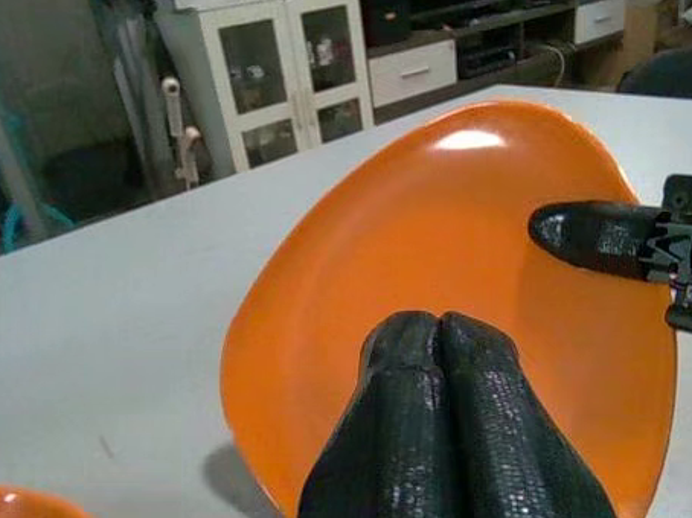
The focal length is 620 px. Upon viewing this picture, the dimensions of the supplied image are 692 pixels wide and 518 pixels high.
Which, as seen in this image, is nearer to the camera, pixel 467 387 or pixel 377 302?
pixel 467 387

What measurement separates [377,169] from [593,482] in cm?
28.5

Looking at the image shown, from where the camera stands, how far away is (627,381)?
0.771 ft

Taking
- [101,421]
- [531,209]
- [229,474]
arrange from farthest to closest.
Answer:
1. [101,421]
2. [229,474]
3. [531,209]

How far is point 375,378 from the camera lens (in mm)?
74

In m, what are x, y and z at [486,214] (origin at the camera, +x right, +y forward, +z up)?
(0.069, 0.302, 0.022)

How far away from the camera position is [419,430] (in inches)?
2.51

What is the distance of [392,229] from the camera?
1.091 ft

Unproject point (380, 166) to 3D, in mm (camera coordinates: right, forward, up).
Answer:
(19, 338, 49)

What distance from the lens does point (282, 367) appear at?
1.096 feet

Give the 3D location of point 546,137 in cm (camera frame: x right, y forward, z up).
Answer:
(9.3, 28.7, 5.6)

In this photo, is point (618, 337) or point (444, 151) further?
point (444, 151)

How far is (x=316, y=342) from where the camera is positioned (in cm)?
33.3

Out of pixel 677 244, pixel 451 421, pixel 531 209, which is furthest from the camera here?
pixel 531 209

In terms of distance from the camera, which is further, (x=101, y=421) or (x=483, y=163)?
(x=101, y=421)

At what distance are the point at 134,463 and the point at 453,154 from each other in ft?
0.830

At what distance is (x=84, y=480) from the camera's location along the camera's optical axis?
359 mm

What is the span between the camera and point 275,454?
1.032 feet

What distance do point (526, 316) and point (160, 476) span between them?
22.3cm

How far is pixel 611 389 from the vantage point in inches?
9.40

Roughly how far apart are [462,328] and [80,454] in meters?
0.361

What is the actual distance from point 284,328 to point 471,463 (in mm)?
285

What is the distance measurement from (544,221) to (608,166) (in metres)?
0.035
